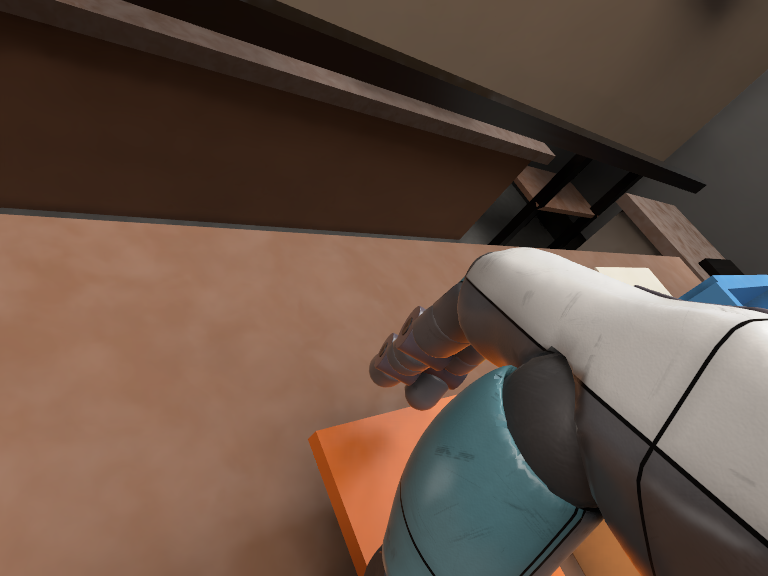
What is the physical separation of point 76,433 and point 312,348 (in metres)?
0.160

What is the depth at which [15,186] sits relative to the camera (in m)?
1.205

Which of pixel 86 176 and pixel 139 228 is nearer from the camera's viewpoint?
pixel 139 228

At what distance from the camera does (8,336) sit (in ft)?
0.853

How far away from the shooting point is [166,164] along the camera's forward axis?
4.395ft

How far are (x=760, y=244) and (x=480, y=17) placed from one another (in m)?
2.317

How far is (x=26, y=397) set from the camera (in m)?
0.247

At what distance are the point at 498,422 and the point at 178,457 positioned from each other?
0.231 metres

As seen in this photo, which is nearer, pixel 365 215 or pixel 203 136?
pixel 203 136

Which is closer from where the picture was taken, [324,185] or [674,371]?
[674,371]

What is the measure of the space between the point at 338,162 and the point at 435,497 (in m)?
1.600

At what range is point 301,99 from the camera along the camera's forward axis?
1.354 metres

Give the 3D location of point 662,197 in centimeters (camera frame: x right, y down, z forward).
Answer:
(146.7, -47.7, 253.2)

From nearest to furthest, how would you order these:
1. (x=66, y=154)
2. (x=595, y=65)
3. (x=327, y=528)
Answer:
(x=327, y=528) → (x=595, y=65) → (x=66, y=154)

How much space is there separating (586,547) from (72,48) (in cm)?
124.9

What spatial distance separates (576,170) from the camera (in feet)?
7.002

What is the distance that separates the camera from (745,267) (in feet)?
7.450

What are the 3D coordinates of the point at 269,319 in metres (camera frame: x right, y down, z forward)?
(-0.086, 0.024, 0.362)

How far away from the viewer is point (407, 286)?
48.1cm

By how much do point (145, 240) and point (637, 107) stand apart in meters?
0.899

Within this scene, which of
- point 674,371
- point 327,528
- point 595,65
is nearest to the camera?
point 674,371

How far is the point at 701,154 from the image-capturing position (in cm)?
239.6

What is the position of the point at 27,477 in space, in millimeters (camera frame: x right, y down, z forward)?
(-168, 89, 227)
